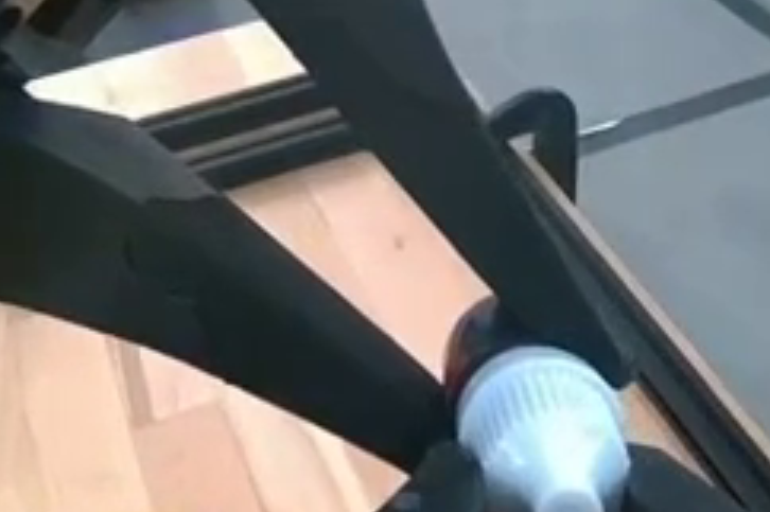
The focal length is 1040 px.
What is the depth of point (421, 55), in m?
0.111
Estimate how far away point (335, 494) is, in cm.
48.9
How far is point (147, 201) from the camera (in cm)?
11.2
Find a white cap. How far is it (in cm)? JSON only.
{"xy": [542, 408], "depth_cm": 10.9}
